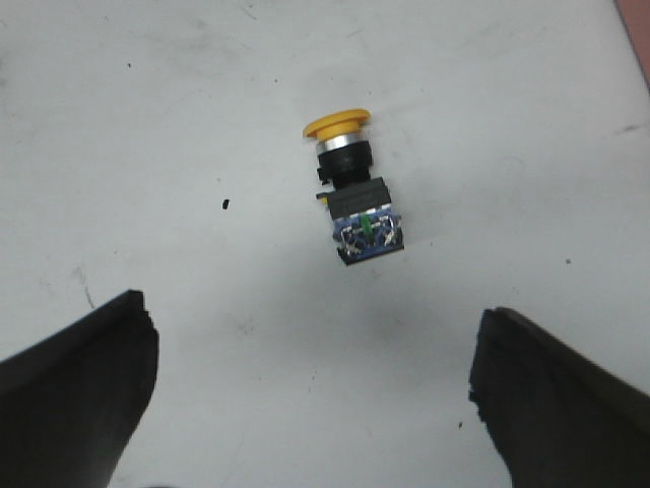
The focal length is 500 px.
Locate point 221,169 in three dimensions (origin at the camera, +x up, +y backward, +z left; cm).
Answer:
(3.0, -28.8, 6.0)

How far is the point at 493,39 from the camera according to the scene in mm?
287

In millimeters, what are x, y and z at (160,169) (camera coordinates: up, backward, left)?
(30, -289, 95)

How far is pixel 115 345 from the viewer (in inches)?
3.64

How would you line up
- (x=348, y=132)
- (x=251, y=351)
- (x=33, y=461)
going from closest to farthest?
(x=33, y=461) < (x=348, y=132) < (x=251, y=351)

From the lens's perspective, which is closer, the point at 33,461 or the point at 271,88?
the point at 33,461

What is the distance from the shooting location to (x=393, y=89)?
288mm

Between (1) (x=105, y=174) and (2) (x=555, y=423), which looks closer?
(2) (x=555, y=423)

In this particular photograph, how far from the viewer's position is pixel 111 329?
0.091m

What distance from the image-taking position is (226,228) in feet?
0.936

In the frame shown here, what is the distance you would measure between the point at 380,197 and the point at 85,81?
0.186 metres

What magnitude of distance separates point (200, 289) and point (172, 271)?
1.9 centimetres

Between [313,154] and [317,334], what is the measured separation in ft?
0.337

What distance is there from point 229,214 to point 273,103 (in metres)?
0.069

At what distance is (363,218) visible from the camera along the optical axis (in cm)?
25.5

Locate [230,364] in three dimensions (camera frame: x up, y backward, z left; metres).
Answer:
(-0.080, -0.280, 0.054)

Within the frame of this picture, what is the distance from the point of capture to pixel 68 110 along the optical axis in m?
0.293

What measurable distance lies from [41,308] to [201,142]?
0.131m

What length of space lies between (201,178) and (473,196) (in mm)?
156

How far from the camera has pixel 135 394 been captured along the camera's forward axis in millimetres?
103

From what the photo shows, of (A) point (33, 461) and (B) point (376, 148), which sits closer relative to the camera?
(A) point (33, 461)

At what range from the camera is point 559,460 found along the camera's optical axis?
0.079 metres

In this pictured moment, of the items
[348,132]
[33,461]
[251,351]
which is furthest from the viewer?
[251,351]
